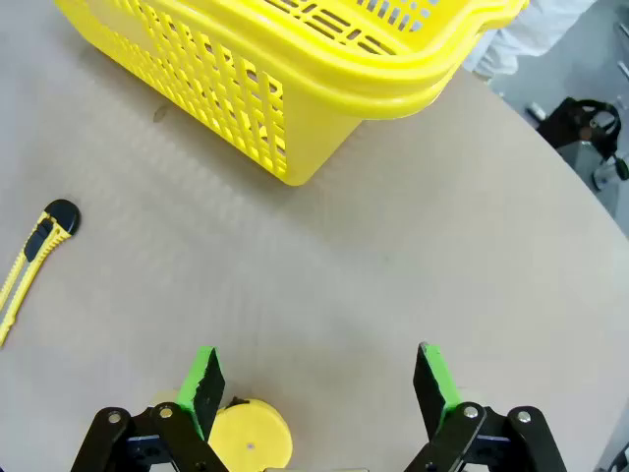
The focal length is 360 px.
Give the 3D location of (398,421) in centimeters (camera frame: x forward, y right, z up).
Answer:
(24.5, 6.5, -13.5)

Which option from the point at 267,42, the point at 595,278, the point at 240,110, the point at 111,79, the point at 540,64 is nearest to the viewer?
the point at 267,42

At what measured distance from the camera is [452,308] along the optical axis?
267 mm

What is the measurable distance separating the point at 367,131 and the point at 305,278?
0.132 meters

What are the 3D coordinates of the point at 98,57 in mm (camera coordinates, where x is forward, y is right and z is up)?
(265, -207, 179)

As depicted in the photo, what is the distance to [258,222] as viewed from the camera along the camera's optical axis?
0.848 ft

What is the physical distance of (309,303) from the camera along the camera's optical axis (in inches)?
9.95

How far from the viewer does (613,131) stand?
3.449ft

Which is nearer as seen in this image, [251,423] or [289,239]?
[251,423]

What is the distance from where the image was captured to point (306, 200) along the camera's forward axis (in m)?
0.266

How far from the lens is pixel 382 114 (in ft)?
0.283

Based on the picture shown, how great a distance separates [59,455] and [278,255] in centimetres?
25.3

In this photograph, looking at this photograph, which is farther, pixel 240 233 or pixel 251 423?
pixel 240 233

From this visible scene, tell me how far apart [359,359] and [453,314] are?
8.5 centimetres

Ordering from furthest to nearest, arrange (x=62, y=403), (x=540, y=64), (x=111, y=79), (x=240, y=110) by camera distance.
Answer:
(x=540, y=64)
(x=111, y=79)
(x=62, y=403)
(x=240, y=110)

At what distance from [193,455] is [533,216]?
334 millimetres

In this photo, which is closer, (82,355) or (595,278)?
(82,355)

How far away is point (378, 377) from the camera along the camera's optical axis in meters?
0.250

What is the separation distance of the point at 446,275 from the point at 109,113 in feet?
1.029

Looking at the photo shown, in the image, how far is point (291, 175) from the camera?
0.235 metres

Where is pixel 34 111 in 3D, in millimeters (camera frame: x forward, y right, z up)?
(248, -266, 126)

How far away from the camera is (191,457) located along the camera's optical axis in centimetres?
7.6

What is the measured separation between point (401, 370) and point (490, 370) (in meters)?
0.085
